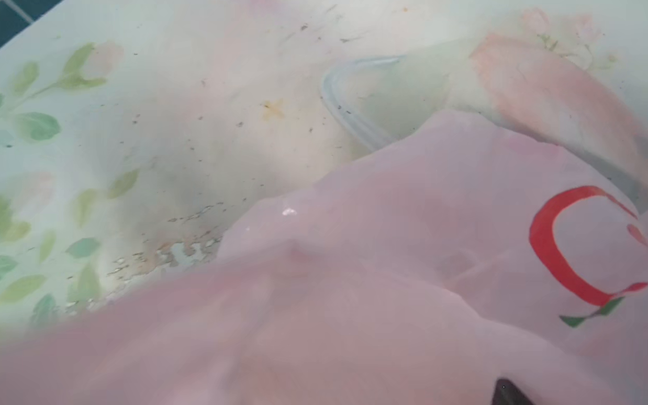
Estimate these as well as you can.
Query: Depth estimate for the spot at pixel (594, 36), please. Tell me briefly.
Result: I'd say 277mm.
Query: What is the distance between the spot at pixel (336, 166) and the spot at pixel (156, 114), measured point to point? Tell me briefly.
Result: Looks like 175mm.
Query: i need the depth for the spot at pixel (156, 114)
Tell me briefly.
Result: That's 325mm.
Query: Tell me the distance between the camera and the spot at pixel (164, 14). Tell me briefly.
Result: 371mm or so.
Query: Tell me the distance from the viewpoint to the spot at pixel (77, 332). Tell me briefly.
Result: 262mm from the camera.
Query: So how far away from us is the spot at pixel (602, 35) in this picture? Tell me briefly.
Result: Maybe 277mm.
